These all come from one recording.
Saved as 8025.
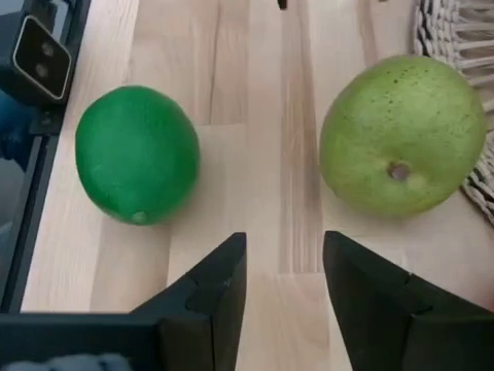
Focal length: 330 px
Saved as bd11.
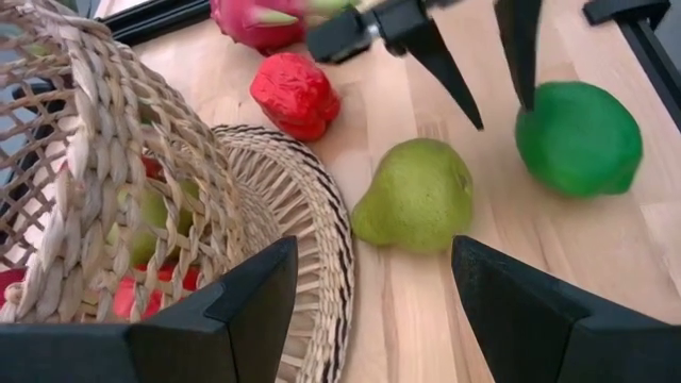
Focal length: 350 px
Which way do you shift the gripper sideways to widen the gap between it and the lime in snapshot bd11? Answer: left
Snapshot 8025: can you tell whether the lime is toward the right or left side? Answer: left
